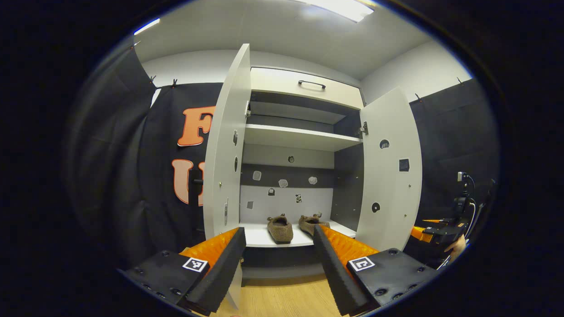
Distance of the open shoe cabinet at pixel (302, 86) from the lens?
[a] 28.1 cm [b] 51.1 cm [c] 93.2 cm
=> [b]
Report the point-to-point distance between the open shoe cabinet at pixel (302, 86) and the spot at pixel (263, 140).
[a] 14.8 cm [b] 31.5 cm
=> [b]
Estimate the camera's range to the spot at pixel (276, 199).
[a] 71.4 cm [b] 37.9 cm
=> [a]
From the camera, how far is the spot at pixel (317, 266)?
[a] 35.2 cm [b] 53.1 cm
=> [b]
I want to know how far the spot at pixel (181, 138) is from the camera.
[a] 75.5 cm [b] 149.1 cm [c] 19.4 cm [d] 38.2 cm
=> [a]
